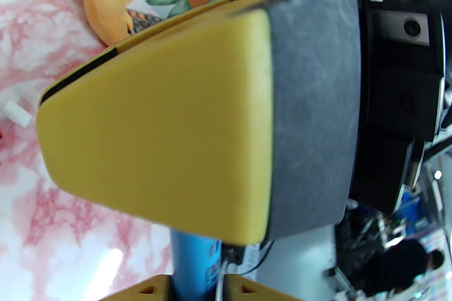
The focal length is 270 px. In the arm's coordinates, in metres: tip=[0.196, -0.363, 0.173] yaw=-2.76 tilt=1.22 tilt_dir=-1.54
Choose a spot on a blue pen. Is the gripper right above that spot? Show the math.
Blue pen: pixel (196, 266)
Spot straight below the gripper: (53, 285)
Error right in the picture: about -0.011 m (measured in the arm's xy plane; from this camera angle, the point appears right of the landing spot)
Error up in the picture: about 0.000 m
Picture right, in the arm's axes = (cos(yaw), sin(yaw)) = (cos(-2.76), sin(-2.76)) = (-0.928, -0.372)
Picture up, in the arm's axes = (-sin(yaw), cos(yaw)) = (0.372, -0.928)
Move = error right * picture right + error up * picture up = -0.011 * (-0.928, -0.372) + 0.000 * (0.372, -0.928) = (0.010, 0.004) m
New position = tip + move = (0.196, -0.363) + (0.010, 0.004) = (0.206, -0.359) m
Distance to move = sqrt(0.010^2 + 0.004^2) = 0.011 m
Lined up (within 0.02 m)? 0.011 < 0.02, so yes
